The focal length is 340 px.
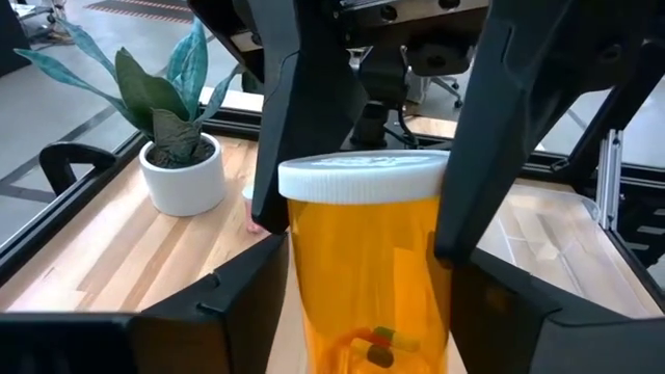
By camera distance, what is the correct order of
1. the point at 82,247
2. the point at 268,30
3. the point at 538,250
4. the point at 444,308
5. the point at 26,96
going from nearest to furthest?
1. the point at 444,308
2. the point at 268,30
3. the point at 82,247
4. the point at 538,250
5. the point at 26,96

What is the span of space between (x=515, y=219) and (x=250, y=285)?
521 millimetres

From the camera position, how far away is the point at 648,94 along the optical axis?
477 millimetres

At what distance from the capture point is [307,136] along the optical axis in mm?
113

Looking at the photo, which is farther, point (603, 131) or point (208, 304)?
point (603, 131)

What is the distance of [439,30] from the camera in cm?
12.3

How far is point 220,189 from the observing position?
46.4 cm

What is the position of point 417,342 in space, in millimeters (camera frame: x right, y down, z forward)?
(21, 39, 85)

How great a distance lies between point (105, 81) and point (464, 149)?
10.743 feet

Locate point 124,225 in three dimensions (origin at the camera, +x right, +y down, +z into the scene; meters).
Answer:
(-0.267, 0.046, 0.423)

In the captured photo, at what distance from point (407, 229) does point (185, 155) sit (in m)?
0.397

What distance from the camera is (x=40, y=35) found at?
3.063m

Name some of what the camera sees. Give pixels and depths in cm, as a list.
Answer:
- amber medicine bottle (363,271): 7.7 cm

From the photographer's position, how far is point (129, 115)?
345 millimetres

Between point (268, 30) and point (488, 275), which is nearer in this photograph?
point (488, 275)

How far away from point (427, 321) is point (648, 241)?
2.588ft

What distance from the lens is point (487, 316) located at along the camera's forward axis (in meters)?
0.075

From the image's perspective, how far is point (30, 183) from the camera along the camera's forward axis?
1717 mm
